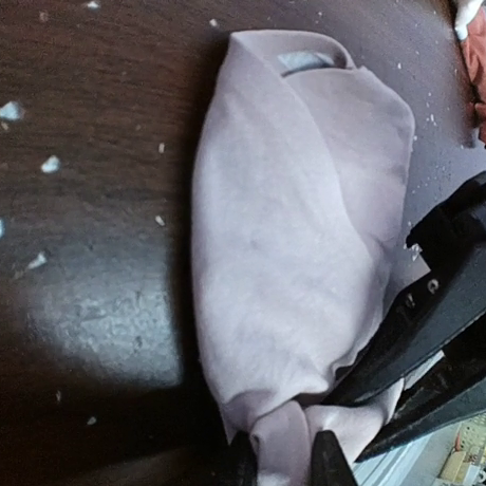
Along the line the hand is pointing, how far ahead of the fingertips does the cloth near column 305, row 147 lie? 31 mm
How much should the hand move up or down, in its own frame, to line up with the cloth near column 305, row 147? up by 77 mm
